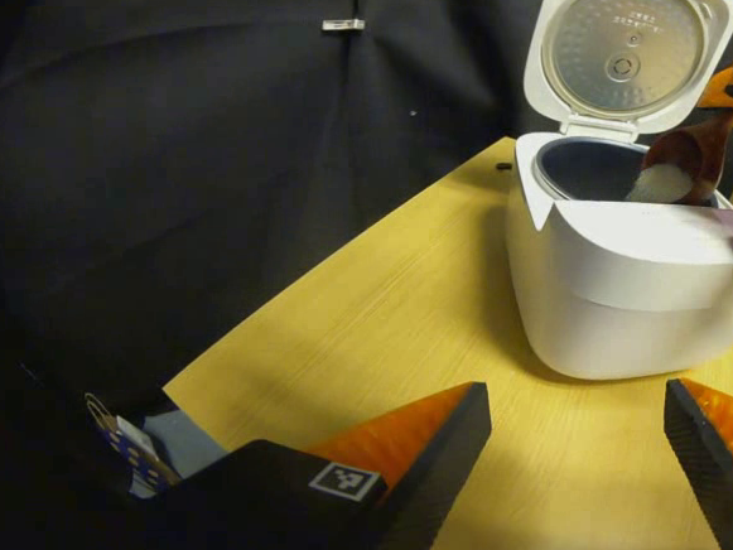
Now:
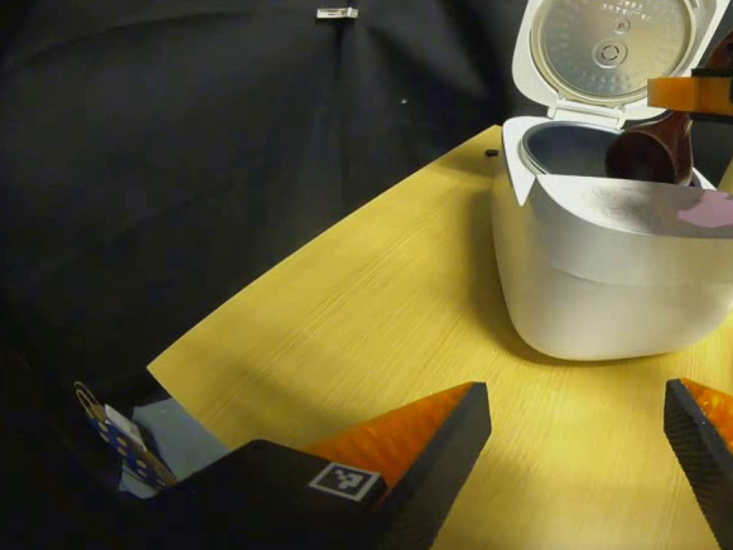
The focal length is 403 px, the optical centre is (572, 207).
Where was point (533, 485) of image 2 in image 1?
[549, 498]
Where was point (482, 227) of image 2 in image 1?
[496, 244]
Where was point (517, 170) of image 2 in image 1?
[531, 187]
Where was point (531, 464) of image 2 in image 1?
[550, 480]
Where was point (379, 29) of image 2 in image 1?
[386, 41]
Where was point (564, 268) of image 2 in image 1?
[583, 292]
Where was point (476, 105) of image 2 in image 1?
[486, 118]
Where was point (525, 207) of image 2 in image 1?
[542, 230]
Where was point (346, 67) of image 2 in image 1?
[353, 80]
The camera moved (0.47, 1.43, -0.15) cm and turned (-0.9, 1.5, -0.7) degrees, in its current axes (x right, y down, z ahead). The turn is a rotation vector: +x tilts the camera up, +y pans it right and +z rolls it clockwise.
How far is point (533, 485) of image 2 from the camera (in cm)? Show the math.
Match in image 1: (549, 498)
Lens distortion: too large to triangulate
Depth by eye ~ 23.3 cm
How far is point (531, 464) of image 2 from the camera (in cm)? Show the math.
Match in image 1: (550, 480)
Lens distortion: too large to triangulate
Depth by eye ~ 25.0 cm
